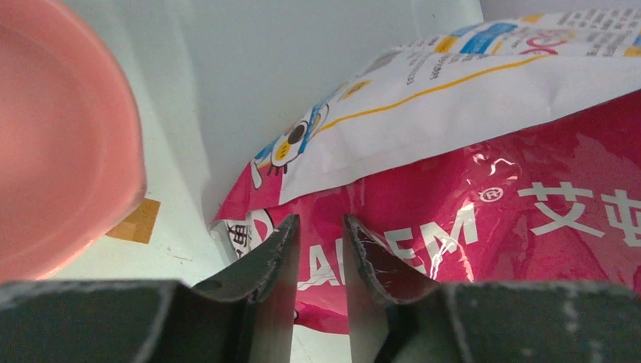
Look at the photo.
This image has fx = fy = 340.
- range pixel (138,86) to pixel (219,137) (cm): 5.5
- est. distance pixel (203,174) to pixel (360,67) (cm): 18.4
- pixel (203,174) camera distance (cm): 21.7
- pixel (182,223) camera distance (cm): 20.6
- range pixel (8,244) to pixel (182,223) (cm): 8.5
